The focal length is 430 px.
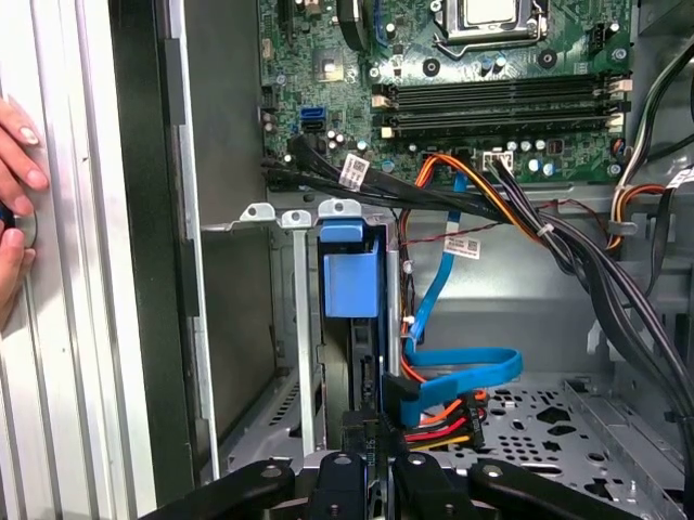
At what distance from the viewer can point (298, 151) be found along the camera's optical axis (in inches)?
10.40

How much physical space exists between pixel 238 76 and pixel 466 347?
0.25 metres

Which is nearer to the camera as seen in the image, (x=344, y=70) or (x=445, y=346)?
(x=344, y=70)

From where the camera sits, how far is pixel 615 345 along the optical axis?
0.20m

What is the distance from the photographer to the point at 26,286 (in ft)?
1.26

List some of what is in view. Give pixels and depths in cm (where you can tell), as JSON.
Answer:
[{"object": "case", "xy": [217, 270], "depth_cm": 23.9}, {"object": "cables", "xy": [446, 417]}, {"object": "disk", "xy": [351, 270], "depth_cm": 17.5}]

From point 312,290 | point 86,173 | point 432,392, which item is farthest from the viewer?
point 86,173

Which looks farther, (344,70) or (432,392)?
(344,70)

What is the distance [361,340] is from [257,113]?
0.20m

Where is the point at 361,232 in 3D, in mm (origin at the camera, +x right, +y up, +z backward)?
(7, 14, -172)

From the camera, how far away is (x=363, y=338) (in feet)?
0.60

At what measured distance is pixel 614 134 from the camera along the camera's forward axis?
0.28 meters

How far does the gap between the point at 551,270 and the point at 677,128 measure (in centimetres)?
12.1

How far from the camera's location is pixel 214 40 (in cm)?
23.3

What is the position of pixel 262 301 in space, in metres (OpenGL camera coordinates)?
(-0.061, -0.026, -0.318)

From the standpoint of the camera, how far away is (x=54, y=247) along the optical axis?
376mm

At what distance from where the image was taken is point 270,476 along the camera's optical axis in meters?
0.10

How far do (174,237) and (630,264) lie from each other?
25.3 cm
